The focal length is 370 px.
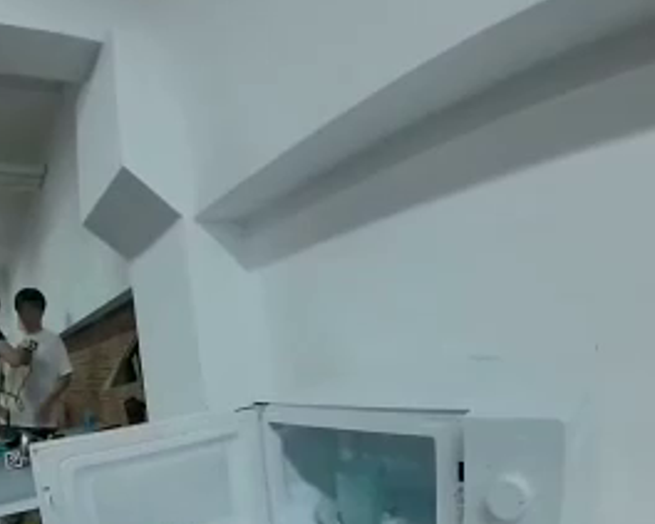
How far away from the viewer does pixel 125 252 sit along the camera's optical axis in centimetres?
110.3

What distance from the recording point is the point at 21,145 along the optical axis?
2395 millimetres

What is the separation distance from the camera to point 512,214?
0.629 meters

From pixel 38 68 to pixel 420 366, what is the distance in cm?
139.6

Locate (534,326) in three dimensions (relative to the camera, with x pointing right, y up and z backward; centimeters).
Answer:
(32.8, -8.8, -59.1)

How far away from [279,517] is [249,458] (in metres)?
0.120

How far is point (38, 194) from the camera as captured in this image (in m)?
2.581

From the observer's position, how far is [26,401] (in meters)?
1.464

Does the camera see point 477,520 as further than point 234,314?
No

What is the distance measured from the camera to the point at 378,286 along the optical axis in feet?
2.535

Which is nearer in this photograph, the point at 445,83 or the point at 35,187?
the point at 445,83

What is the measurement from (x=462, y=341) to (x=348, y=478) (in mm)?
308

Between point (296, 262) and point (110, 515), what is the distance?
676 millimetres

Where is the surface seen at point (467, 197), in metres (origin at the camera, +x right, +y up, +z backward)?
(0.240, 0.112, -0.677)

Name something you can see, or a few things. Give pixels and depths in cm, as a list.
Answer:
- cup (363, 497): 48.0 cm
- microwave (423, 497): 48.3 cm

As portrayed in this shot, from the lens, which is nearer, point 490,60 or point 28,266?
point 490,60

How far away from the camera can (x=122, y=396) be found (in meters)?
1.263

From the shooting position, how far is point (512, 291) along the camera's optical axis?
61.9 cm
